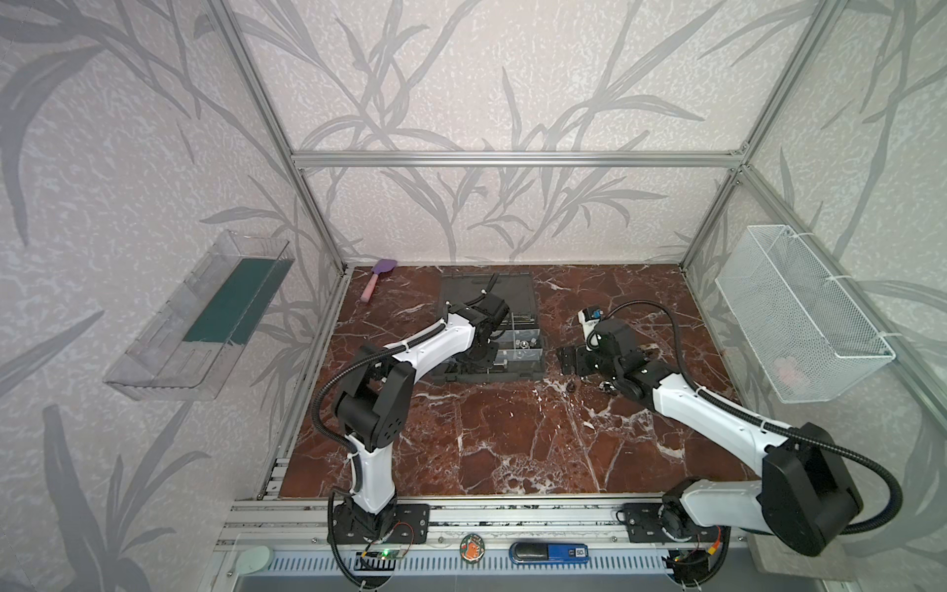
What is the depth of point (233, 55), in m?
0.760
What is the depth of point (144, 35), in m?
0.590
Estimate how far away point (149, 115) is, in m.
0.597
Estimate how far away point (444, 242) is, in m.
1.223
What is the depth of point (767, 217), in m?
0.883
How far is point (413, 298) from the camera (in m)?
1.153
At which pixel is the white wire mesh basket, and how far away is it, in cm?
(821, 353), 62.1 cm
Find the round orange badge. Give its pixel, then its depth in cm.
(473, 546), 72.2 cm
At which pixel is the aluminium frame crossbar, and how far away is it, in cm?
(674, 160), 96.4 cm
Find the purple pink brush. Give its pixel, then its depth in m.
(384, 264), 1.255 m
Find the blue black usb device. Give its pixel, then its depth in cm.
(525, 551), 67.3 cm
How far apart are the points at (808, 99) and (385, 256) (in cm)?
120.7
